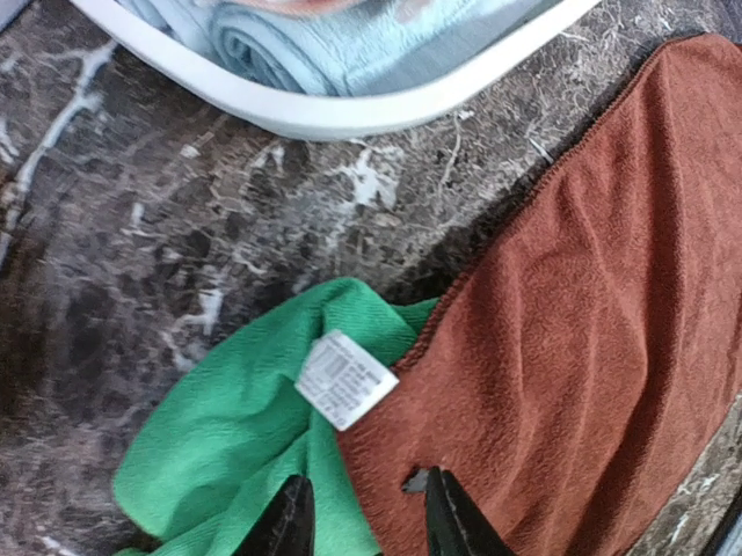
### Is more or less of the green towel at [233, 429] found on the photo's left half than on its right half?
(A) more
(B) less
A

### Where would the green towel at [233, 429] land, bottom or top, once the image is given a quarter-turn clockwise?
(A) top
(B) bottom
A

